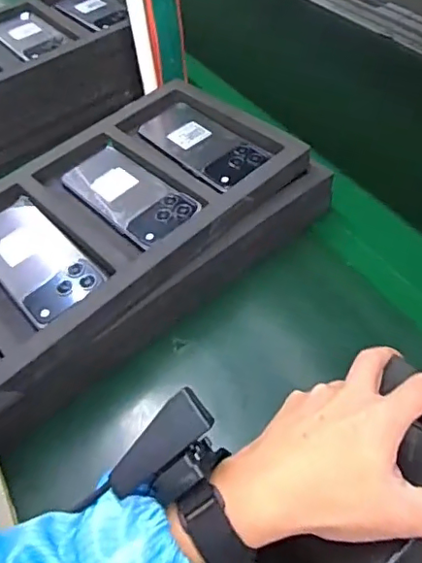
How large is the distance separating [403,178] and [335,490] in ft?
1.709

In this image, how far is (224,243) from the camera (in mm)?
521

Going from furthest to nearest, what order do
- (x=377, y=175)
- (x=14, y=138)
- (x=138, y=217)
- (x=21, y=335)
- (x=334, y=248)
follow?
1. (x=377, y=175)
2. (x=14, y=138)
3. (x=334, y=248)
4. (x=138, y=217)
5. (x=21, y=335)

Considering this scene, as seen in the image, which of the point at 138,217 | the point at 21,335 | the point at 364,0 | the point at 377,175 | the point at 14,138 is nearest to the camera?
the point at 21,335

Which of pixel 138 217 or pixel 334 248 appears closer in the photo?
pixel 138 217

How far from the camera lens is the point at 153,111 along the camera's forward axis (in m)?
0.616

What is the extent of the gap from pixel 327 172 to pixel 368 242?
85 mm

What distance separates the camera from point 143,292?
481 mm

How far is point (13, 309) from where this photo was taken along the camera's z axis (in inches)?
18.16

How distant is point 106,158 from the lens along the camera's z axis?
56.9 cm

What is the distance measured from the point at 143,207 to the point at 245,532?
29.7 centimetres

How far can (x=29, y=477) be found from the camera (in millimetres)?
485

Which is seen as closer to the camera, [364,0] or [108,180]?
[108,180]

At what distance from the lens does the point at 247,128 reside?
577 millimetres

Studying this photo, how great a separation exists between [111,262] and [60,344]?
78 millimetres

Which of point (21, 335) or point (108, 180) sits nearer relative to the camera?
point (21, 335)

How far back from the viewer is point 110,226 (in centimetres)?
50.8

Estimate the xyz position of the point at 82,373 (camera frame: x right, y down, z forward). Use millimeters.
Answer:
(-111, 76, 486)

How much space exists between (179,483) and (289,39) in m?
0.664

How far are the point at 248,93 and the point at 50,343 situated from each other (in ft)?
1.716

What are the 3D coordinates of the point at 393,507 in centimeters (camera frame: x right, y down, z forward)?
(10.3, 12.5, 34.3)

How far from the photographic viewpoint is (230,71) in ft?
2.600

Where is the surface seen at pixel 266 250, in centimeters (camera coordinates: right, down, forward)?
(5.6, -3.4, 56.1)
